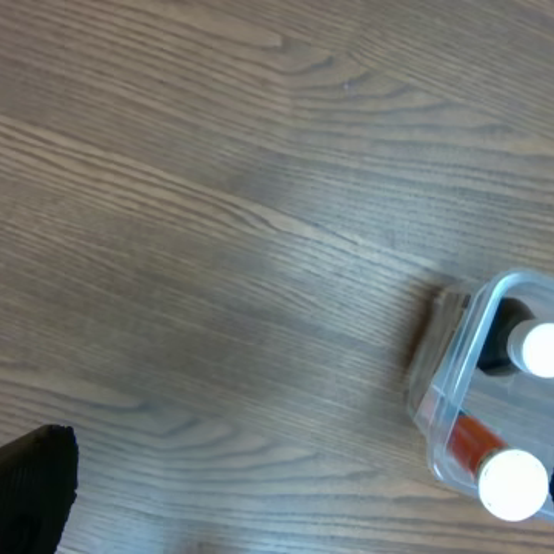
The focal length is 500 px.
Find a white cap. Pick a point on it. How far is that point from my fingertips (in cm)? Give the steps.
Where the fingertips would meet: pixel (308, 455), depth ≈ 9.5 cm
White cap: pixel (514, 482), depth ≈ 24.2 cm
Ahead = object depth - fingertip depth = 24.2 - 9.5 = 14.7 cm
Right of the fingertips ≈ 9.9 cm
Down from the fingertips ≈ 6.5 cm
Total distance = √(ahead² + right² + down²) = √(14.7² + 9.9² + 6.5²) = 18.9 cm
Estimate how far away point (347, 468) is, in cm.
37.8
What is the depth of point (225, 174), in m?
0.363
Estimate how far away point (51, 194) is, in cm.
35.2
